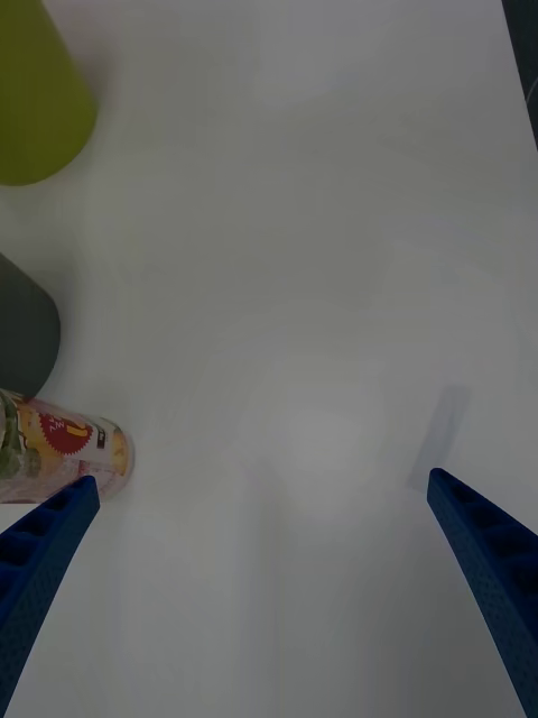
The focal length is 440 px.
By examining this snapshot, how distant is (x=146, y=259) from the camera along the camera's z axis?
0.413m

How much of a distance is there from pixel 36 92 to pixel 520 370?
48.2cm

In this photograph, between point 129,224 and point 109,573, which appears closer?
point 109,573

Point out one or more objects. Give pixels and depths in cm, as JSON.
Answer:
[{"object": "bottle", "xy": [62, 460], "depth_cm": 27.7}]

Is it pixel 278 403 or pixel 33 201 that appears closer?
pixel 278 403

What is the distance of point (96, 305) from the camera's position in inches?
16.11

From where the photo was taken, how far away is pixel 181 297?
392mm

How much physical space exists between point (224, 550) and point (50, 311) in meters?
0.262

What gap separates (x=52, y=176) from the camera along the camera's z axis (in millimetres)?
470

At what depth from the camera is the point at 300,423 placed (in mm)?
339

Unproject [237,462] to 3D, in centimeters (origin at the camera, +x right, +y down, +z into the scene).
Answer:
(-2.3, 7.8, 34.0)

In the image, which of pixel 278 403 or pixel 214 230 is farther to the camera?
pixel 214 230

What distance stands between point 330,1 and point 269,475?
19.17 inches

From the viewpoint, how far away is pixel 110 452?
328 millimetres

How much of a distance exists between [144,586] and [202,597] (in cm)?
4.7

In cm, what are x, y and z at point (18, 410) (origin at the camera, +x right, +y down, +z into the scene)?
(-14.0, 2.7, 24.6)

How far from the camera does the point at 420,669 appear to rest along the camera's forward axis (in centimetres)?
27.8

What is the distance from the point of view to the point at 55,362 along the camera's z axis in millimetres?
401
